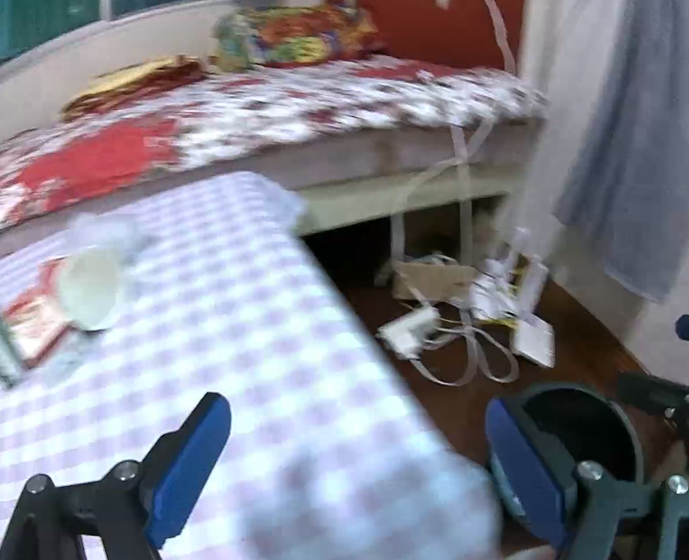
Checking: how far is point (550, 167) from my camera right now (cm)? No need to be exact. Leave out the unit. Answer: 77
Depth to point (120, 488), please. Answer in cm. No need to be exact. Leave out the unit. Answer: 6
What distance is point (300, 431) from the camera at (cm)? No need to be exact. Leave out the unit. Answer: 18
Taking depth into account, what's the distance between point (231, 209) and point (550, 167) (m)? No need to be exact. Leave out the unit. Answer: 0.79
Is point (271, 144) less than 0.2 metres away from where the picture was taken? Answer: No
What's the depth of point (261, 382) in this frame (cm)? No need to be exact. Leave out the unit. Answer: 21
